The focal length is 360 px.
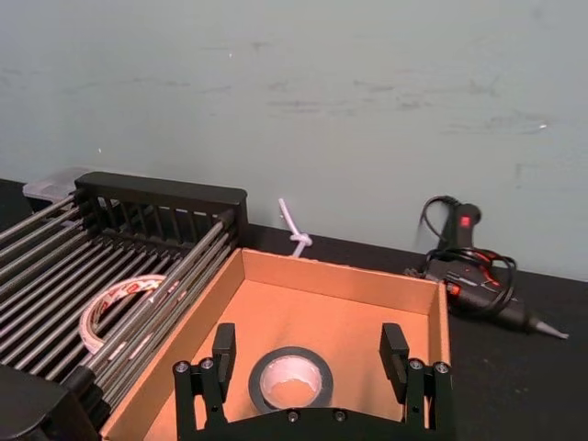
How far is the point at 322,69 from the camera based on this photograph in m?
0.36

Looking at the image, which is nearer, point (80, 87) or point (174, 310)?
point (174, 310)

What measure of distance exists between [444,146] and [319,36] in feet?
0.54

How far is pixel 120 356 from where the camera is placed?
23.1 cm

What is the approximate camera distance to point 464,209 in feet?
1.21

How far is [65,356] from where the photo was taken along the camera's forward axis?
1.006ft

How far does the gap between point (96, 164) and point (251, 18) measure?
0.34 m

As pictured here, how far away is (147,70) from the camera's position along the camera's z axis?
43.5cm

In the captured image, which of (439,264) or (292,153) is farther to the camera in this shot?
(292,153)

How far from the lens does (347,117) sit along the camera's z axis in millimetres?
380

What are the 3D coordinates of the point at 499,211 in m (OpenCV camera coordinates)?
(0.213, -0.015, 0.376)

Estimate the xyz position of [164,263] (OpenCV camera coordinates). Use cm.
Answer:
(-14.7, 4.2, 40.3)

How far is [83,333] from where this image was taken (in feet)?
0.98

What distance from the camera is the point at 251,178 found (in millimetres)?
461

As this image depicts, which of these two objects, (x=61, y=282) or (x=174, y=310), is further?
(x=61, y=282)

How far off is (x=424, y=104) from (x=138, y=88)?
0.34 m

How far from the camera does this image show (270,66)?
38.0cm

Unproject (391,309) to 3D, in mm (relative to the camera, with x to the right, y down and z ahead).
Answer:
(92, 80, 346)

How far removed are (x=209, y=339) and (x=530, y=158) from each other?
1.128ft

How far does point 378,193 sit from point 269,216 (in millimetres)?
148

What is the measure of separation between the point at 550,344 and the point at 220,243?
0.997 feet

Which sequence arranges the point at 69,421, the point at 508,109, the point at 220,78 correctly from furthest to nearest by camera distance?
the point at 220,78 > the point at 508,109 > the point at 69,421

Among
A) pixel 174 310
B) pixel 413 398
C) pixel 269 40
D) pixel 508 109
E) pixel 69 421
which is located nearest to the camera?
pixel 413 398
